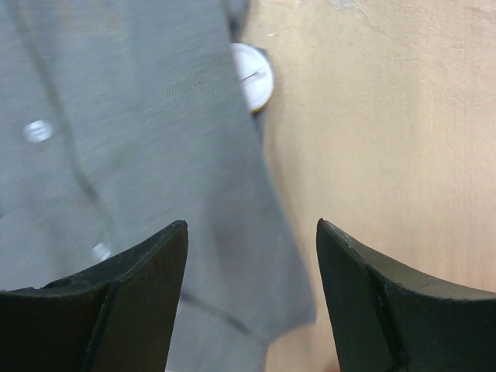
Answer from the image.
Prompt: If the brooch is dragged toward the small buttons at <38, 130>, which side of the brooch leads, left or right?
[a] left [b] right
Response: [a] left

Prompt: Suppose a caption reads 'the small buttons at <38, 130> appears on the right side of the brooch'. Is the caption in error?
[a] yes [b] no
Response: [a] yes

